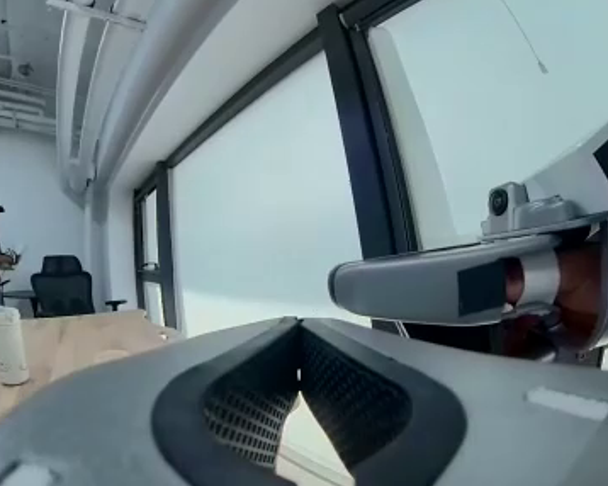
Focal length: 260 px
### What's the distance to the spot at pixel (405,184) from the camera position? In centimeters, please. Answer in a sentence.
The camera is 61.6 cm from the spot at pixel (405,184).

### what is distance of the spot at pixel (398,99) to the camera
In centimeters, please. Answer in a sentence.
It's about 62.1 cm away.

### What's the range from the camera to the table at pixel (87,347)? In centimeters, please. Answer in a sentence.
I'd estimate 73.0 cm.

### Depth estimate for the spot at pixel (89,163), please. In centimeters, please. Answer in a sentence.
It's about 201.5 cm away.

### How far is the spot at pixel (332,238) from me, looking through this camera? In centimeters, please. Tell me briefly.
Approximately 86.0 cm.

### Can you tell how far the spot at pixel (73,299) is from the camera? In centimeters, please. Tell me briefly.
About 169.7 cm.

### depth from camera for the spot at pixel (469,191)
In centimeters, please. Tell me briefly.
Approximately 56.5 cm.

